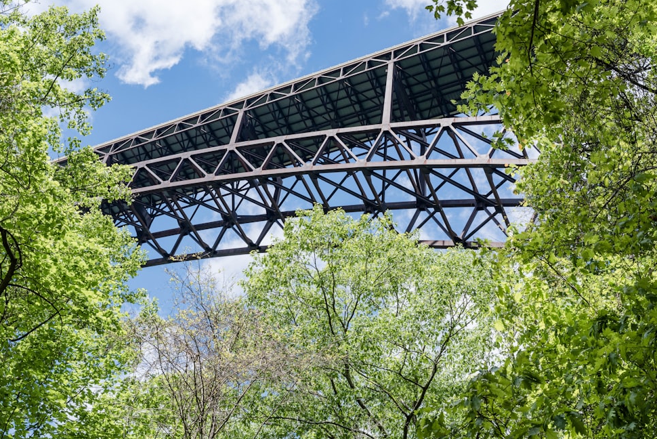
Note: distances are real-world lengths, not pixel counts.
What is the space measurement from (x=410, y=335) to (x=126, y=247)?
33.5 ft

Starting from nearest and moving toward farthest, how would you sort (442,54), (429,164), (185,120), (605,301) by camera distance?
(605,301) < (429,164) < (442,54) < (185,120)

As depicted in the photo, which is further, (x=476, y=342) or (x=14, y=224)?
(x=476, y=342)

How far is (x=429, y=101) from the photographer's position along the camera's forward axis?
31531mm

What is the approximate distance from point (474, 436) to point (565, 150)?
3.97 meters

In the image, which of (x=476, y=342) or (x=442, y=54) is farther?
(x=442, y=54)

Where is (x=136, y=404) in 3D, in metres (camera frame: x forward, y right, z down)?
(14.92, -4.82, 4.65)

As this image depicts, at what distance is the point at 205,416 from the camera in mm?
11544

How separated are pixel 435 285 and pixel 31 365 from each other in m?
10.4

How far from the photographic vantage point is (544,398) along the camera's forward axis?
18.0ft

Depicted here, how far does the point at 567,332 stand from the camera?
6.22 metres

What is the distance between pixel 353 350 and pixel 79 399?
22.2 feet

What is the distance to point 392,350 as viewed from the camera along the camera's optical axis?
49.8 ft

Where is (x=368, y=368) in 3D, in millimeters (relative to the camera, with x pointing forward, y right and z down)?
(14807, 988, 3708)

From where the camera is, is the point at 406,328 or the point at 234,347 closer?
the point at 234,347

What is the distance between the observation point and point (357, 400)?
14695mm

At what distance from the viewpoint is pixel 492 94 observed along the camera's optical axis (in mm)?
6866

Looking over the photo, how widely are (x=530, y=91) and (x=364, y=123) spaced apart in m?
26.5

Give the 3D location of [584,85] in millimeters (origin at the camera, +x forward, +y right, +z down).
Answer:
(6572, 2827, -1479)

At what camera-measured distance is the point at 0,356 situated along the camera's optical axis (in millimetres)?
12443

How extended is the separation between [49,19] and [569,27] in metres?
13.6

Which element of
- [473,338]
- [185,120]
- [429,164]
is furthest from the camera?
[185,120]

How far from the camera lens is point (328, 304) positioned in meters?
16.9
